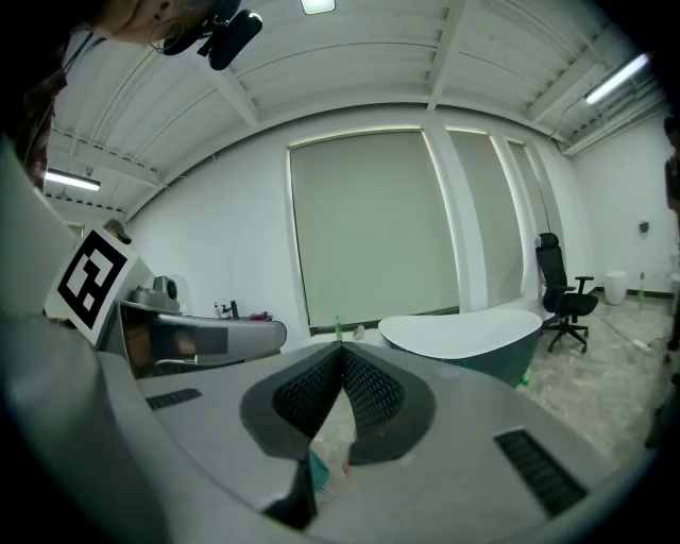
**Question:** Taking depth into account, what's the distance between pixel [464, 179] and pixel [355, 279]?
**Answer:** 1.53m

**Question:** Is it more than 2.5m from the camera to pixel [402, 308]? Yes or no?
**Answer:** no

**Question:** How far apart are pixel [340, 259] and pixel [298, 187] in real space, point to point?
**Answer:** 0.90m

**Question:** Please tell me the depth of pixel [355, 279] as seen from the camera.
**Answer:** 1.53m

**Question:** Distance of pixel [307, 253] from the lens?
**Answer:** 1.57m

